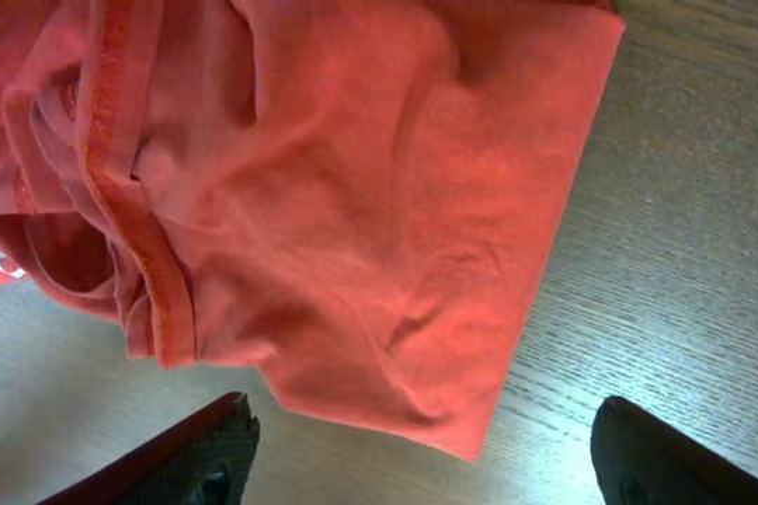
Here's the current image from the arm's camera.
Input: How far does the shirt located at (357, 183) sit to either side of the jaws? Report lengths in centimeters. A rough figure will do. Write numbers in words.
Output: two centimetres to the left
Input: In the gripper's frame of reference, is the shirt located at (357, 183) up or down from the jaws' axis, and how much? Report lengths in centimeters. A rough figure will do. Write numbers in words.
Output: three centimetres up
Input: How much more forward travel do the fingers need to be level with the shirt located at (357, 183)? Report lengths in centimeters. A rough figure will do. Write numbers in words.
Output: eight centimetres
